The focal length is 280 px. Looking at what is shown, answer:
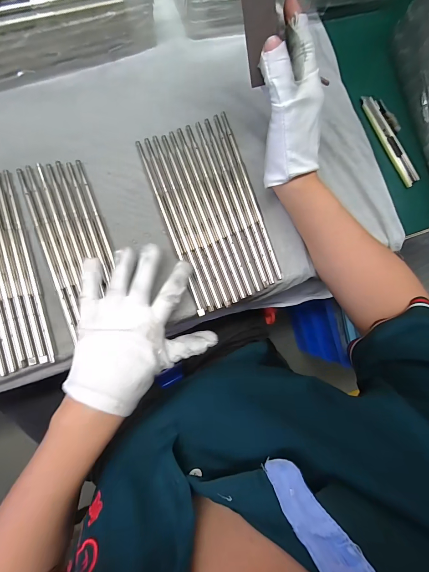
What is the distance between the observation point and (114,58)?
0.342m

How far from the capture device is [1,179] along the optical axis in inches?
12.14

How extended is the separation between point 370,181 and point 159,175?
259 mm

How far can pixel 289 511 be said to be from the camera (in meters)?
0.154

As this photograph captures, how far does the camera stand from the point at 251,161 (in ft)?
1.112

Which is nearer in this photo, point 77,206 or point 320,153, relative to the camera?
point 77,206

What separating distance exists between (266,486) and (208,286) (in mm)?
199

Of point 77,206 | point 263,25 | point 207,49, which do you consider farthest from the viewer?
point 207,49

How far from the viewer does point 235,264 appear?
32.6 centimetres

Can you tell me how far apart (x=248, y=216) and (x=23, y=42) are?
28.6 centimetres

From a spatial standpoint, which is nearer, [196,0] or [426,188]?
[196,0]

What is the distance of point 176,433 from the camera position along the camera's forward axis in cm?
24.5

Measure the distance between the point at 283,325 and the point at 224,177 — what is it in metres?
0.815

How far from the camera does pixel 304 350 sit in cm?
101.4

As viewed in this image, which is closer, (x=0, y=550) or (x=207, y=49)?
(x=0, y=550)

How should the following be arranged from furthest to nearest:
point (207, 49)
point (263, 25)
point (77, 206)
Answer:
point (207, 49) → point (77, 206) → point (263, 25)

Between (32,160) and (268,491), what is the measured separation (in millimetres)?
380

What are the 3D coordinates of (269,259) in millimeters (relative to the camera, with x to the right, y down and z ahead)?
(65, -31, 330)

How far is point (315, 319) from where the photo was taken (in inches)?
33.94

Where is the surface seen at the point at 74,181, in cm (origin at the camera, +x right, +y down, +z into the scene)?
(-15.7, -11.8, 31.8)

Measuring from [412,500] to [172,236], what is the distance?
0.287 meters

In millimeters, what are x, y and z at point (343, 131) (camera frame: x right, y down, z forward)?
(161, -193, 352)

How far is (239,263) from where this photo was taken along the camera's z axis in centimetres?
32.7
